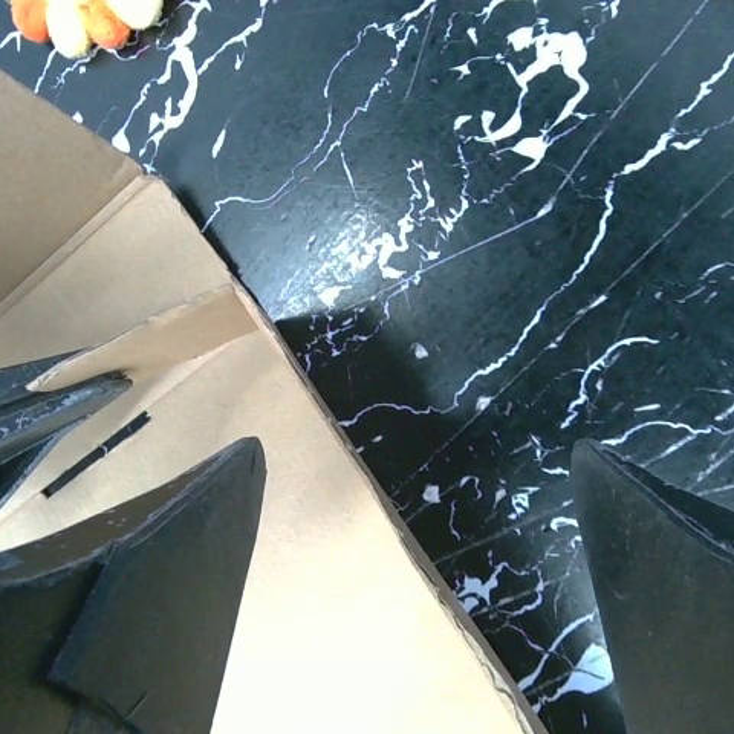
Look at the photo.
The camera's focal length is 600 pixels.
Toward the cardboard at 64,251 in the image: is the orange flower toy moved up or down?
A) down
B) up
A
Which side of the frame should the cardboard at 64,251 be slid toward to align with the gripper?
A) right
B) left
A
Tell me: which way should the gripper move sideways to avoid the orange flower toy, left or right?
A) right
B) left
A
Looking at this image, if the gripper moves 4.2 cm forward, will the fingertips stop short of the cardboard at 64,251?
A) No
B) Yes
B
